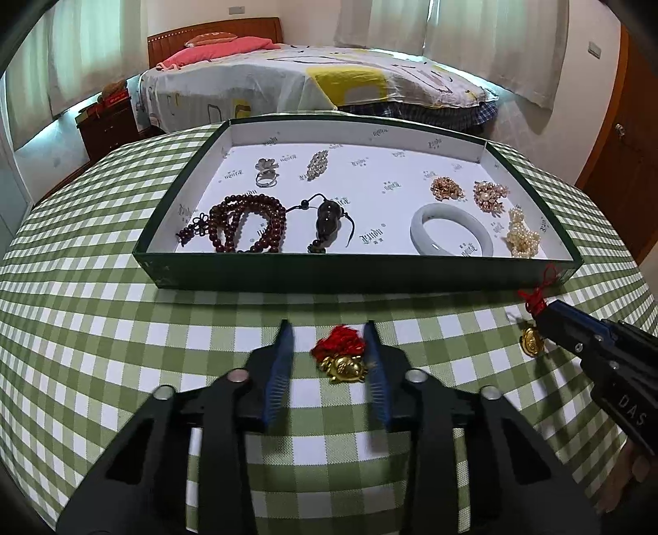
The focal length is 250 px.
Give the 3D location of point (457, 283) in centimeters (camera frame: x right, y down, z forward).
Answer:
(7.9, 1.1, 14.1)

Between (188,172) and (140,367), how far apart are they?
150mm

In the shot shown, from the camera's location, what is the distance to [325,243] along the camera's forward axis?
169 millimetres

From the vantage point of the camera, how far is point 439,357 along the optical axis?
0.404ft

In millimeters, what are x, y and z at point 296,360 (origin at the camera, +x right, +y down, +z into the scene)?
(-16, 47, 120)

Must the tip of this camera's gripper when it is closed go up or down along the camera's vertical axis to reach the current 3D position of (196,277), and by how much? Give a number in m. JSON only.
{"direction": "up", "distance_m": 0.028}

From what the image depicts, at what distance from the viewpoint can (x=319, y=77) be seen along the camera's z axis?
0.364 meters

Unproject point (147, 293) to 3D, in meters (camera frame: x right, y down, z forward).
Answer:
(-0.121, 0.018, 0.136)

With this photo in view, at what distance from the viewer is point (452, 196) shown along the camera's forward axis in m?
0.218

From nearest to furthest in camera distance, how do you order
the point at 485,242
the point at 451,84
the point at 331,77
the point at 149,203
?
the point at 485,242
the point at 149,203
the point at 331,77
the point at 451,84

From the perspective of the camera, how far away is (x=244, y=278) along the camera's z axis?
0.130 metres

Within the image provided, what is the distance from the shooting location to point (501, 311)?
0.142 metres

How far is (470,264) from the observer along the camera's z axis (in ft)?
0.407

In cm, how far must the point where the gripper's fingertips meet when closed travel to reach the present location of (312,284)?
2.7

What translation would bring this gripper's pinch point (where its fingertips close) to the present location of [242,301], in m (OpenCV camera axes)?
(-0.050, -0.014, 0.009)

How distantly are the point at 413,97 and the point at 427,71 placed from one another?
0.541 m

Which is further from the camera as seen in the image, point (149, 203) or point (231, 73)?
point (231, 73)

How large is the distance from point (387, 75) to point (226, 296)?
0.593 m

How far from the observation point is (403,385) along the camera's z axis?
7.6 centimetres

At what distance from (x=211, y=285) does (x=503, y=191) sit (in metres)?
0.271

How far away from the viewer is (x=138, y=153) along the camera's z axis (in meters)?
0.270

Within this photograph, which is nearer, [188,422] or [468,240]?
[188,422]

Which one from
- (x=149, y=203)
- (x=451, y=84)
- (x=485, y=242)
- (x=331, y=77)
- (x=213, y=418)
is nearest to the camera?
(x=213, y=418)

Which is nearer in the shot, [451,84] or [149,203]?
[149,203]

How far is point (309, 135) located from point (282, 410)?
0.886ft

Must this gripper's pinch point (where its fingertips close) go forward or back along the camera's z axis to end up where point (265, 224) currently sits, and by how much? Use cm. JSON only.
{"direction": "forward", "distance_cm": 4.7}

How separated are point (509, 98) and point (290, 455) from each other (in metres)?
1.818
